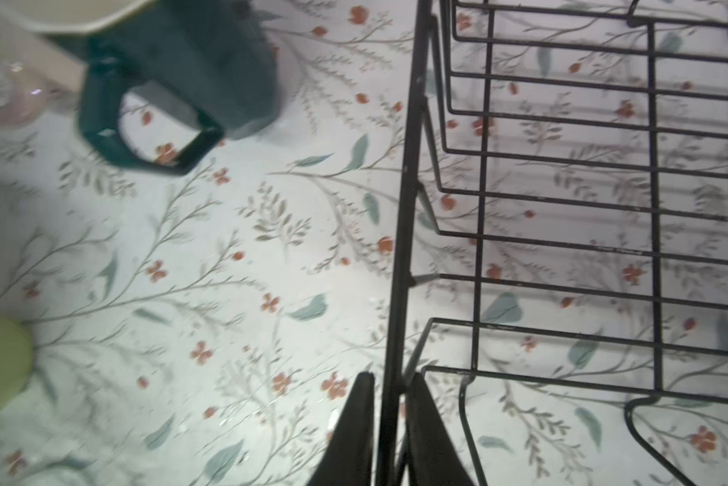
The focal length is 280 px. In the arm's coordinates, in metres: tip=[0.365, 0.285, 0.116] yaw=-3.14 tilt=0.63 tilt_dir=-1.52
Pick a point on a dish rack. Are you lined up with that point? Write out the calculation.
Dish rack: pixel (568, 202)
Where the gripper would land if it went straight down: (387, 388)
Offset right in the image: about 0.126 m
Offset up in the image: about 0.084 m
Image right, in the arm's axes = (cos(yaw), sin(yaw)) = (cos(-3.14), sin(-3.14)) = (-1.000, -0.002)
Image up, in the arm's axes = (-sin(yaw), cos(yaw)) = (0.002, -1.000)
Move = offset right * image right + offset up * image up = 0.126 * (-1.000, -0.002) + 0.084 * (0.002, -1.000) = (-0.126, -0.084) m
New position = tip + move = (0.365, 0.285) + (-0.126, -0.084) = (0.239, 0.201) m
Length of the move = sqrt((-0.126)^2 + (-0.084)^2) = 0.151 m
Lined up (within 0.02 m)? 0.151 >= 0.02, so no
